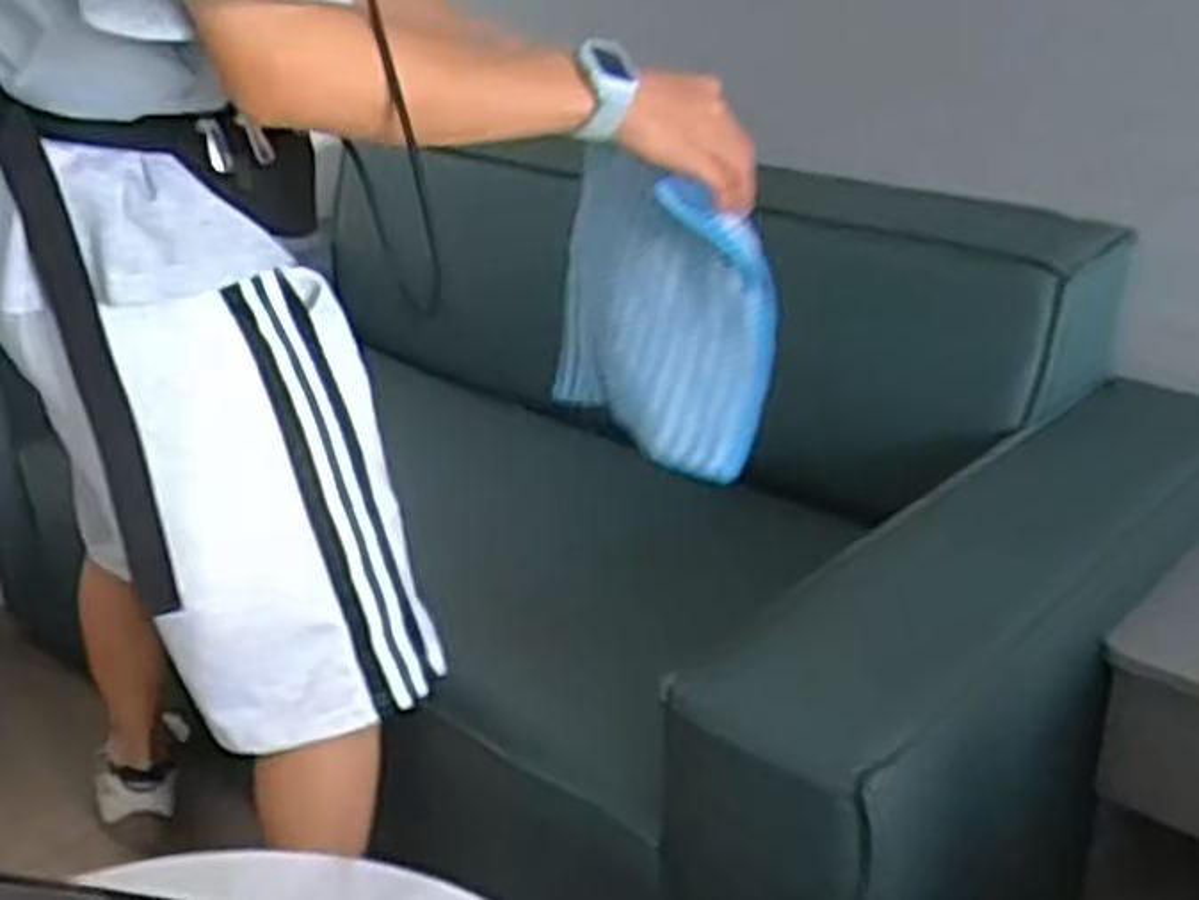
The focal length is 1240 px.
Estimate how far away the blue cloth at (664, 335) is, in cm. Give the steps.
Edges: (664, 171), (664, 467)
Real size ~ 23.8 cm
Size in the image = 467 - 171 = 296 px
Distance from the camera = focal length * real size / size in the image = 1240 * 23.8 / 296 = 99.7 cm
